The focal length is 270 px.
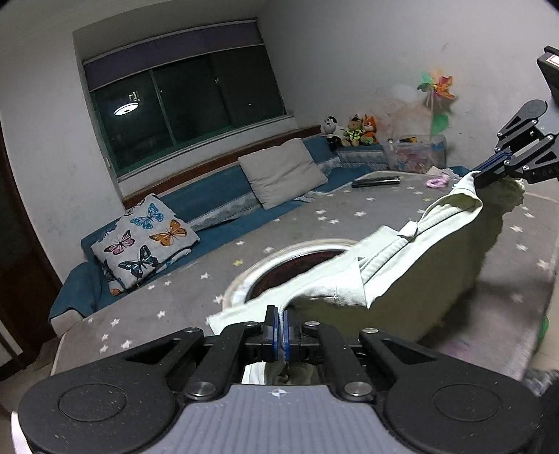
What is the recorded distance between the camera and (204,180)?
199.4 cm

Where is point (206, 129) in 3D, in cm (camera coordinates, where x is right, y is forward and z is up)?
(-78.8, 272.3, 107.7)

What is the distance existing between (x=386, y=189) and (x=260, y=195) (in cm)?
139.4

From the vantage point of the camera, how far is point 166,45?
2.24 m

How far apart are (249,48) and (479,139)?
2676 millimetres

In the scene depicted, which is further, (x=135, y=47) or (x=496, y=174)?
(x=135, y=47)

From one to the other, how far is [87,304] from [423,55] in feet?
8.67

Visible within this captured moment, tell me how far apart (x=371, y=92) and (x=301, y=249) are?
1953 millimetres

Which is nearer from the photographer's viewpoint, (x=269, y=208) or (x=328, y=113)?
(x=269, y=208)

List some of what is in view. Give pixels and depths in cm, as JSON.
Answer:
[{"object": "starred table", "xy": [170, 282], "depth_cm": 61.3}, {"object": "pale garment", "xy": [405, 260], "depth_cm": 18.1}, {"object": "round heater", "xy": [278, 264], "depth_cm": 55.1}]

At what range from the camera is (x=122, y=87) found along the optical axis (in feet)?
7.09

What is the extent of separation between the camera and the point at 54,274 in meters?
1.58

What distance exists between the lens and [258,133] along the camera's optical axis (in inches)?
112.19

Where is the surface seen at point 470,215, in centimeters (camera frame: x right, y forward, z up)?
(16.9, 19.3, 1.3)

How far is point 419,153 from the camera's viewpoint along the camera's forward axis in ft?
5.19

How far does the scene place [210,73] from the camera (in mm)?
2595

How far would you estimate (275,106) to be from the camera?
3027 millimetres

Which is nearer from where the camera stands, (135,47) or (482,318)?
(482,318)
